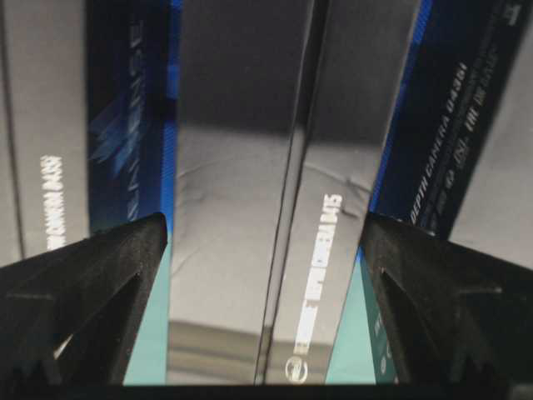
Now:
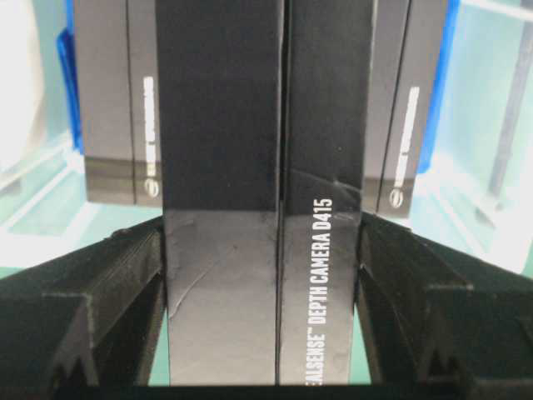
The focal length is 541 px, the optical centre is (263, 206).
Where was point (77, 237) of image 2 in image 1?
out of view
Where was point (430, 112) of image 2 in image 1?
out of view
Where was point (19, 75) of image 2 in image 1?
out of view
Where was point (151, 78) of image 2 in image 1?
[56, 160]
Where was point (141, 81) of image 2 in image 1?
[37, 163]
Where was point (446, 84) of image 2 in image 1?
out of view
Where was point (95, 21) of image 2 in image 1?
out of view
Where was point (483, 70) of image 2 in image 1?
out of view
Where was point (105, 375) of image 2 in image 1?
on the gripper
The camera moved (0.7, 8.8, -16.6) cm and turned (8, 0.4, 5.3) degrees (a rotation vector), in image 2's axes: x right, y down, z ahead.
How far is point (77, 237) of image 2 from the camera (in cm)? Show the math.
Match in image 1: out of view, so can't triangulate
Depth by eye ≈ 33.9 cm
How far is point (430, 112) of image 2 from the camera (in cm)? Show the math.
Match in image 1: out of view, so can't triangulate
Depth by eye ≈ 40.2 cm
